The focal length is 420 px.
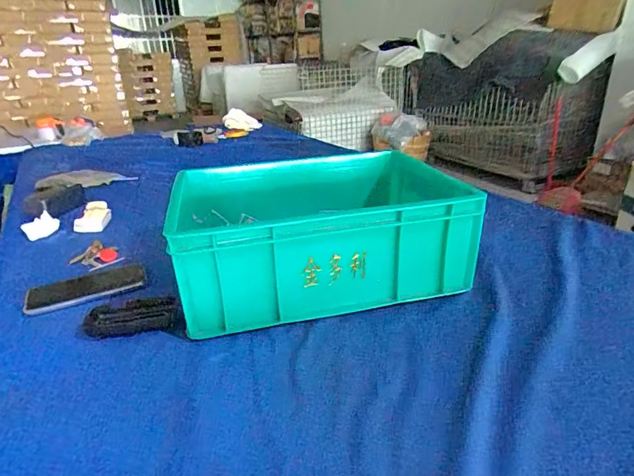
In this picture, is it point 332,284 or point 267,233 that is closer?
point 267,233

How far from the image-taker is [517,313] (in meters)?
0.54

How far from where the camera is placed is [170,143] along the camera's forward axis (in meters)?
1.74

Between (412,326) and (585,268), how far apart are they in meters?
0.27

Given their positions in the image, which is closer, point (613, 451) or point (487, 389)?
point (613, 451)

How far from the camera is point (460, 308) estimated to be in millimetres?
554

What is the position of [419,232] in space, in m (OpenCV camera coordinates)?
(0.131, -0.007, 0.535)

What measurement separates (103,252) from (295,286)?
0.42 metres

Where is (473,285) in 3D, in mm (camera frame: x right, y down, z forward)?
(217, 66, 579)

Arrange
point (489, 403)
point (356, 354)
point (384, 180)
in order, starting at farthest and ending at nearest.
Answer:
point (384, 180) > point (356, 354) > point (489, 403)

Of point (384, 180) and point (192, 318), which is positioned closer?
point (192, 318)

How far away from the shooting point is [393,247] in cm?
53.6

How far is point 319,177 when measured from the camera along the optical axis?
76.7cm

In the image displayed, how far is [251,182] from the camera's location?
75.9 cm

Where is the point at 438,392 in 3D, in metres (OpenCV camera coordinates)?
(0.148, 0.189, 0.513)

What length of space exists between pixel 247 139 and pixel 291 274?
4.378 ft

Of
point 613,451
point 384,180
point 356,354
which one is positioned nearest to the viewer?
point 613,451

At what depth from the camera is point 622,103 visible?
2133 mm

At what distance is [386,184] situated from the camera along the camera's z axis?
724mm

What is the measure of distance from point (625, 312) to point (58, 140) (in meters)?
2.11

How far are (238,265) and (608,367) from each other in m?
0.45

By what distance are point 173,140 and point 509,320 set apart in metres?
1.54

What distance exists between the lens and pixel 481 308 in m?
0.55
